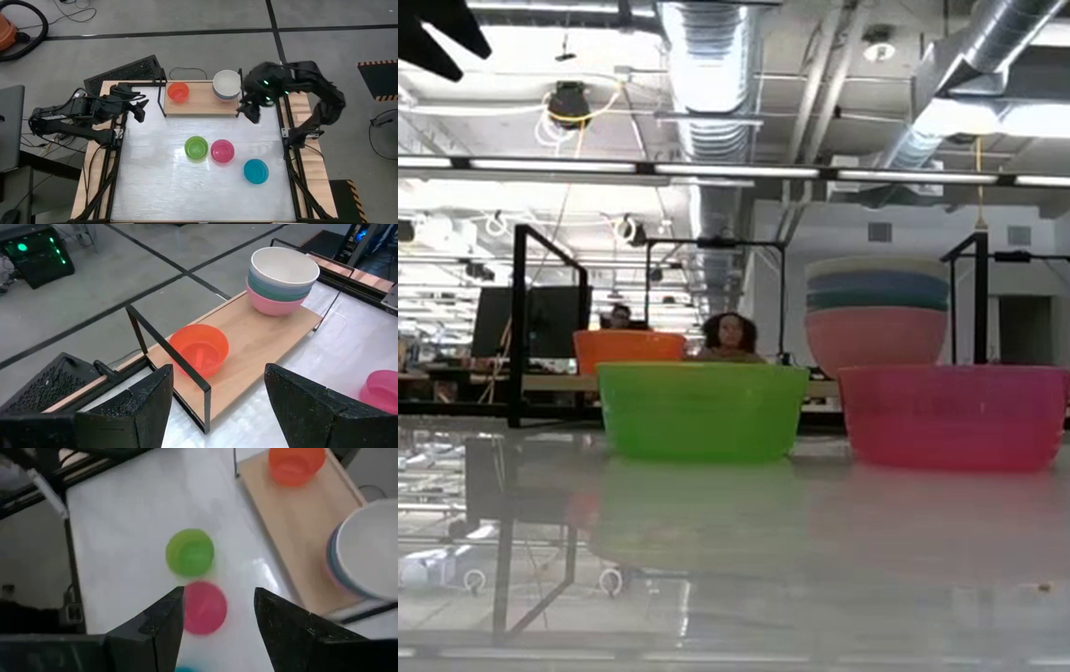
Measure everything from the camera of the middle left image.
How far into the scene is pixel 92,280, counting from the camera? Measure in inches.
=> approximately 84.1 in
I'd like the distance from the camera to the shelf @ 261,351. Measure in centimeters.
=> approximately 44.3 cm
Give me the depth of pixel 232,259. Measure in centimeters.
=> approximately 242.7 cm
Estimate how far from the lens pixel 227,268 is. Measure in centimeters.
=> approximately 228.1 cm
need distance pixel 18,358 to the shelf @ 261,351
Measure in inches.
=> approximately 72.5 in
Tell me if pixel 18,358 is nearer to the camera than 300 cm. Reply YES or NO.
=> YES
